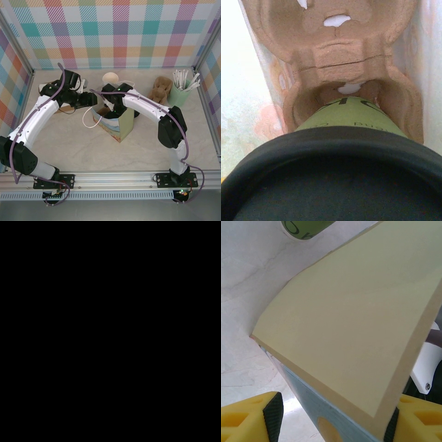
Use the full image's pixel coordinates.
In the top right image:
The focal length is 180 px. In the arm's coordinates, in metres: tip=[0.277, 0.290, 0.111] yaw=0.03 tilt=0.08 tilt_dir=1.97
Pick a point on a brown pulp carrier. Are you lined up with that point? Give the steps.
Brown pulp carrier: at (345, 55)
Where the gripper would land: (343, 109)
Gap right in the picture ≈ 0.002 m
Gap up in the picture ≈ 0.056 m
Picture right, in the arm's axes = (cos(yaw), sin(yaw)) = (cos(0.03), sin(0.03)) = (1.000, 0.030)
Picture up, in the arm's axes = (-sin(yaw), cos(yaw)) = (-0.030, 1.000)
Move = gap right × picture right + gap up × picture up = 0.002 × (1.000, 0.030) + 0.056 × (-0.030, 1.000) = (0.000, 0.056) m
New position = tip + move = (0.277, 0.290) + (0.000, 0.056) = (0.277, 0.346) m
Distance to move = √(0.000² + 0.056²) = 0.056 m
Lined up (within 0.02 m)? 0.056 ≥ 0.02, so no
